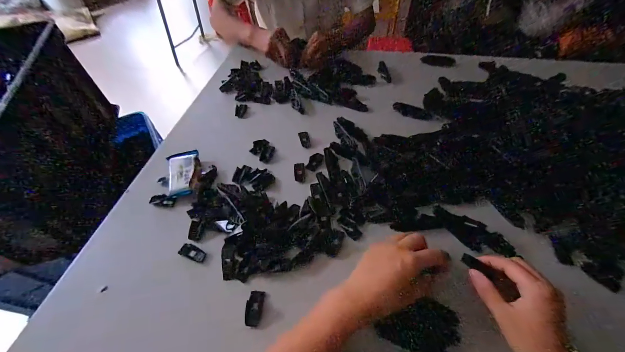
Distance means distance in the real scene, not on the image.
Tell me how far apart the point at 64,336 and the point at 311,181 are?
393 millimetres

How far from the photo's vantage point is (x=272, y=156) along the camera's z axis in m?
0.50

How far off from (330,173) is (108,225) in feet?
1.19

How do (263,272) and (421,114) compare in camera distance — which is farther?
(421,114)

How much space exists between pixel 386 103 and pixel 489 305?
417mm

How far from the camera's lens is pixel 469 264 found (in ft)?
1.08

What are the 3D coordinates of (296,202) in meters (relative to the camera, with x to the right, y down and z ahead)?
(-0.026, 0.042, 0.425)

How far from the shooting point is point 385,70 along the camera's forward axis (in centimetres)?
64.4

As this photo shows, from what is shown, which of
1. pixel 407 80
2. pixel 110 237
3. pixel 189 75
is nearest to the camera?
pixel 110 237

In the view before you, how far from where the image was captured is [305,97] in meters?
0.59

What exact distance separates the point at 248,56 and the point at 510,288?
0.71 metres

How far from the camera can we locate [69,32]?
200.7 cm

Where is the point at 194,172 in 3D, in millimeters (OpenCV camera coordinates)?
(-203, -5, 457)

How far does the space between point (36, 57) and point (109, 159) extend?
1.061 feet

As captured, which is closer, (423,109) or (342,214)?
(342,214)

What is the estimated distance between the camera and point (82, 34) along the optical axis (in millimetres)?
2084

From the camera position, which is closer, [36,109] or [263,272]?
[263,272]

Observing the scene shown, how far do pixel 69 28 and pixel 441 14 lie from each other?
268.0 centimetres

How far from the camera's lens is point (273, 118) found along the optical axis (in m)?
0.57

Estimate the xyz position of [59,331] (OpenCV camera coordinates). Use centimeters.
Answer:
(-32.7, 20.1, 34.2)

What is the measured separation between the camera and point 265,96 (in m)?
0.61

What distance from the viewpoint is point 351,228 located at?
15.67 inches

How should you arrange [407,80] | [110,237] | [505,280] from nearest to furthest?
[505,280] → [110,237] → [407,80]
